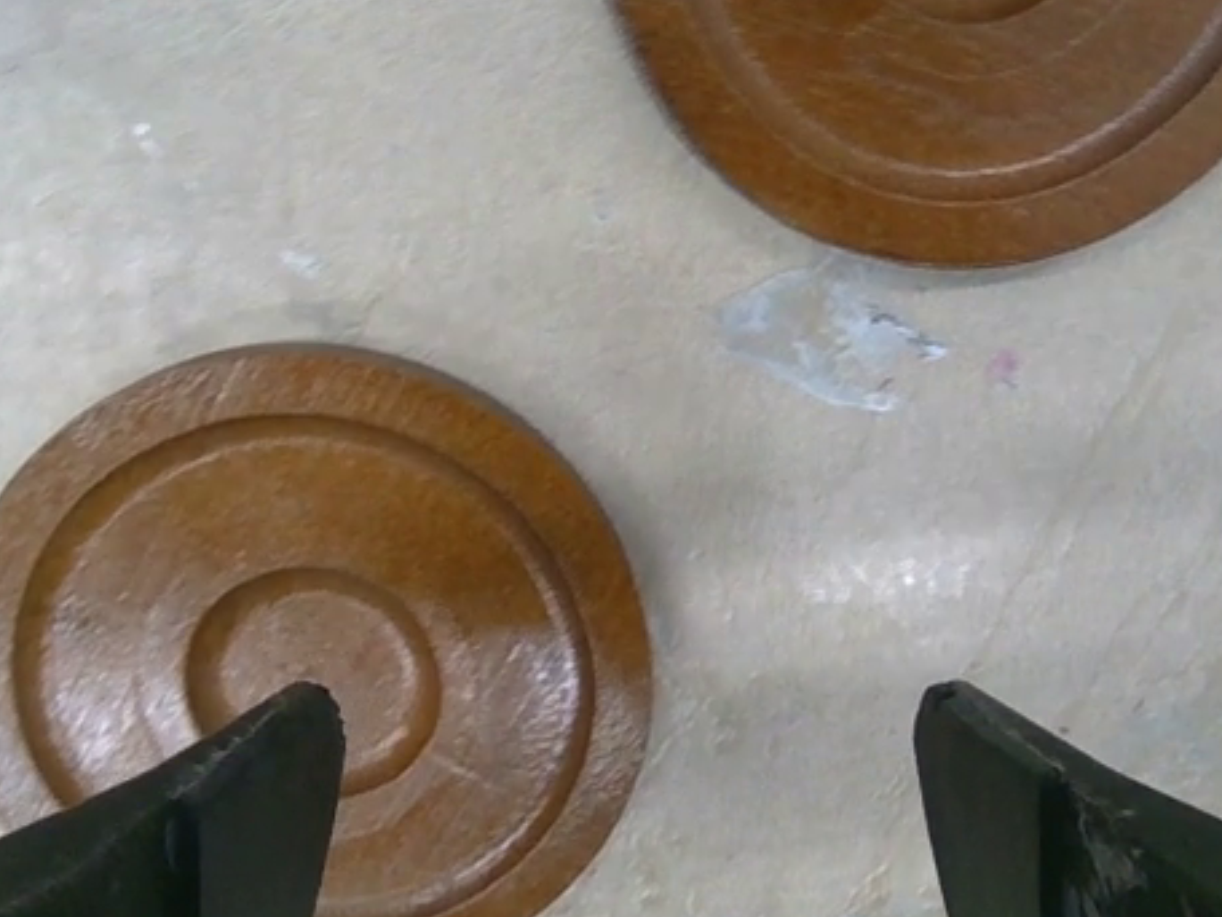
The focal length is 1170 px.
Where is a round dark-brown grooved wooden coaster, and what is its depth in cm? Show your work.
Location: (290, 518)
Endpoints: (11, 483), (624, 809)
Size in pixels = √((624 − 11)² + (809 − 483)²) = 694 px
True size ≈ 10.8 cm
Depth = focal length × true size ÷ size in pixels = 1170 × 10.8 ÷ 694 = 18.2 cm
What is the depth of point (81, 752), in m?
0.188
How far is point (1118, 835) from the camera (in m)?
0.093
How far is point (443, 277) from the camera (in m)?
0.177
